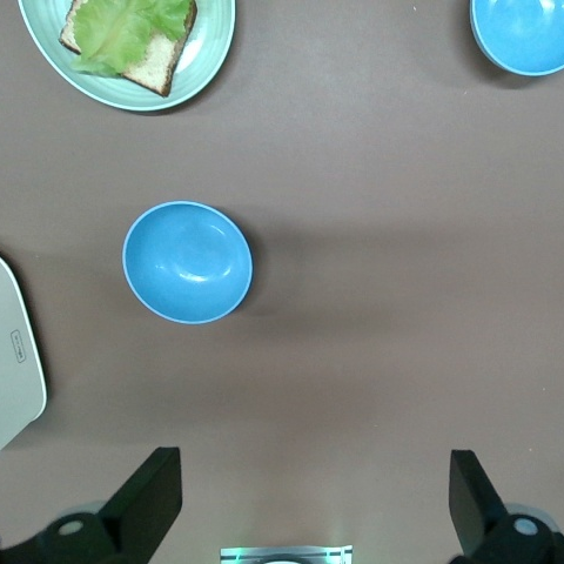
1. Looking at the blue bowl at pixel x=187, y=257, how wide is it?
Roughly 5.3in
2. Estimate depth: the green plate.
Roughly 18.3in
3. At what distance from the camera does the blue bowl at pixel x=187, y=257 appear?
Roughly 20.7in
